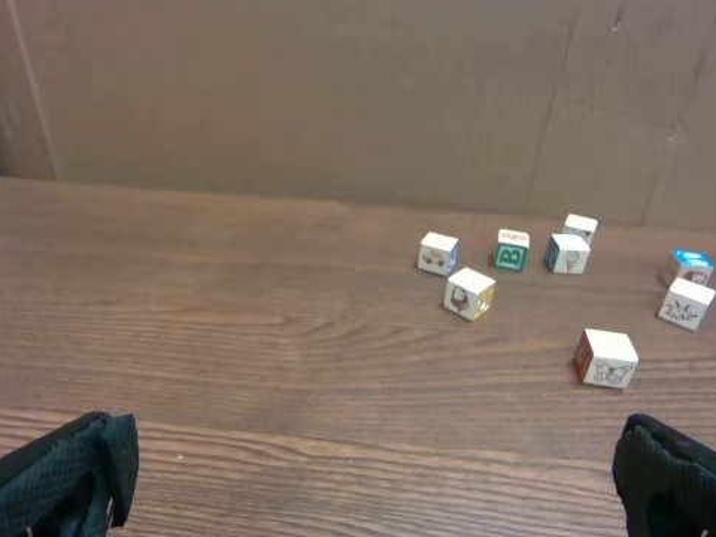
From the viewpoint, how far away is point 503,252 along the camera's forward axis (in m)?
0.476

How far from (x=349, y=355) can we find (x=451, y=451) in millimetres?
105

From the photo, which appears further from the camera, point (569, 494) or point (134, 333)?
point (134, 333)

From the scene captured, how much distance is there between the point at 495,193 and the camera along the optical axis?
0.602 metres

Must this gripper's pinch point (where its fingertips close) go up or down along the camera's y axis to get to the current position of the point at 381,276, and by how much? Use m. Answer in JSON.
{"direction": "up", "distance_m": 0.026}

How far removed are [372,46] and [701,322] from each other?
423 mm

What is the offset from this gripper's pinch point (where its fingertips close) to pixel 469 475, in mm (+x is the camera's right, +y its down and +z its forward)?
(65, 84, 180)

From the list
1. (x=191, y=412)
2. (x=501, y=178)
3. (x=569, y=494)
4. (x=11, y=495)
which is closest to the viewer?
(x=11, y=495)

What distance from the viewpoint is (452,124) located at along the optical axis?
565mm

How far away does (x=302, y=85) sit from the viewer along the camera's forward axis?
0.562 m

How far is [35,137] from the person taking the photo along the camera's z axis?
2.071 feet

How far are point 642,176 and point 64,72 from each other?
70.6 cm

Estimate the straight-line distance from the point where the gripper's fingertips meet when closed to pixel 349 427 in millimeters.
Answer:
217

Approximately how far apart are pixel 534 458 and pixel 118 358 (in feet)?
0.946

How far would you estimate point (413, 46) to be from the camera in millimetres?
528

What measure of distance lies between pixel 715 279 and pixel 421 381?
0.359 meters

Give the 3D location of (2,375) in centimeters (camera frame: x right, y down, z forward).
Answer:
(-24.3, 7.3, 32.6)

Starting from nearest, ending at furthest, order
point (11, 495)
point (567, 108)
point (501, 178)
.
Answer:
point (11, 495), point (567, 108), point (501, 178)

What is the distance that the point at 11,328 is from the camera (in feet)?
1.212

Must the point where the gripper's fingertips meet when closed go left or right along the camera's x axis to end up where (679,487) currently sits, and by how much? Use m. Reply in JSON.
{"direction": "right", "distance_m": 0.048}

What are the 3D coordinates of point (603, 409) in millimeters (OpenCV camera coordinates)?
(166, 95, 325)

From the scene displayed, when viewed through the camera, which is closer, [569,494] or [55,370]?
[569,494]

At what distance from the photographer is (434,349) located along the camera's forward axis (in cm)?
37.2

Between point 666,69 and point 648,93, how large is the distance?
1.07 inches

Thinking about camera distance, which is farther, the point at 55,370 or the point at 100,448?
the point at 55,370

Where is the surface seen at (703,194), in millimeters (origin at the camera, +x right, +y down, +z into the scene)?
(413, -88, 575)

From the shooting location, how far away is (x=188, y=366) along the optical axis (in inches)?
13.53
